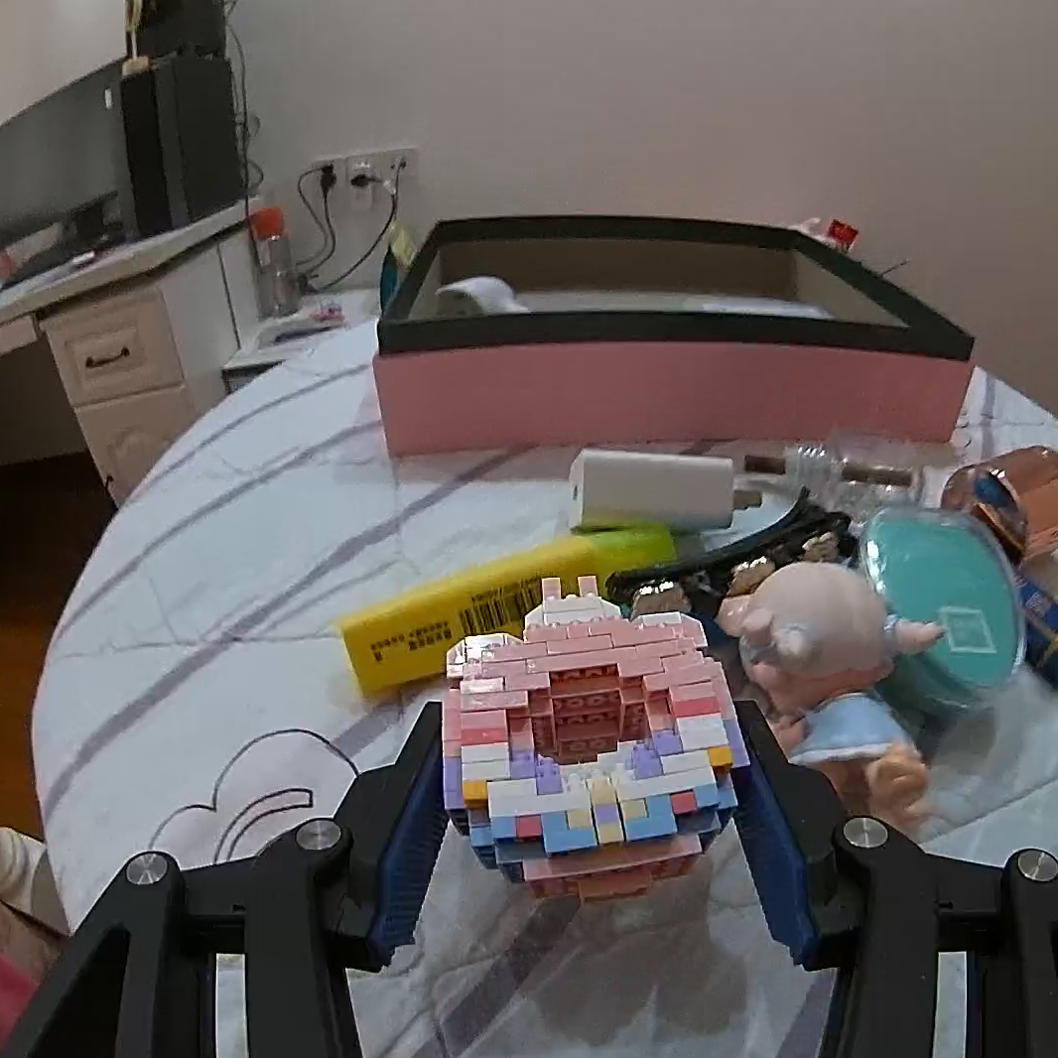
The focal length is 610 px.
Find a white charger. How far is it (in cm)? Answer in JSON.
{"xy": [618, 489], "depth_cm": 18.3}
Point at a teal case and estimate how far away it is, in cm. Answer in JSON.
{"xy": [933, 565], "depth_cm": 15.9}
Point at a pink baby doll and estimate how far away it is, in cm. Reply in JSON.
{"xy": [817, 637], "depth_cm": 13.5}
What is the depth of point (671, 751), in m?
0.093
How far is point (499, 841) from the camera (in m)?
0.084
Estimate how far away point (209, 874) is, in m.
0.067
